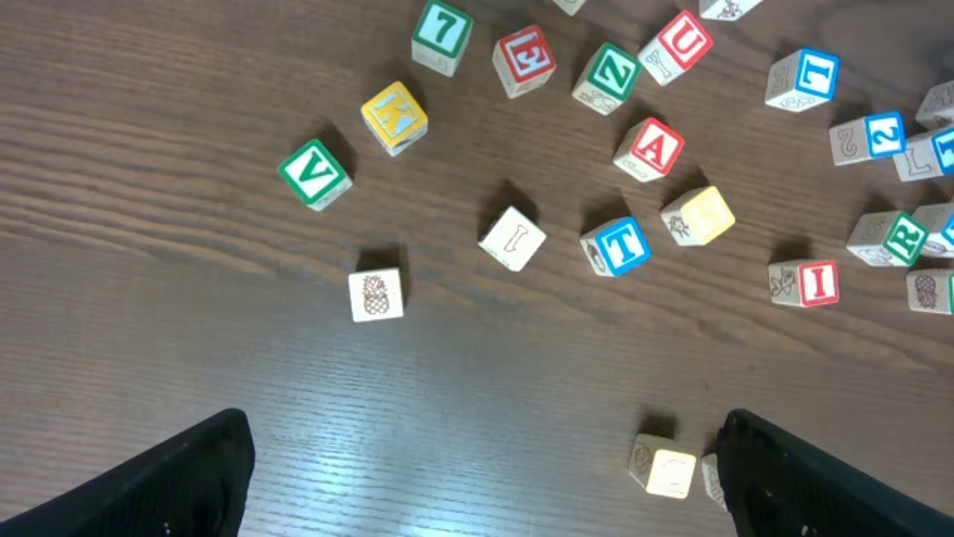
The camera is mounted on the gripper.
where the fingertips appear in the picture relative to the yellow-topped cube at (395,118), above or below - Below.
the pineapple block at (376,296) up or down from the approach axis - Down.
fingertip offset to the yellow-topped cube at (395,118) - Left by 51 millimetres, then up by 25 millimetres, then forward by 233 millimetres.
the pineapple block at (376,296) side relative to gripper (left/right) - Left.
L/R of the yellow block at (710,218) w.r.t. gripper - Right.
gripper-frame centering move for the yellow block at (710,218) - Right by 154 millimetres, then down by 40 millimetres.
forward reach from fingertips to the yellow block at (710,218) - 234 millimetres.
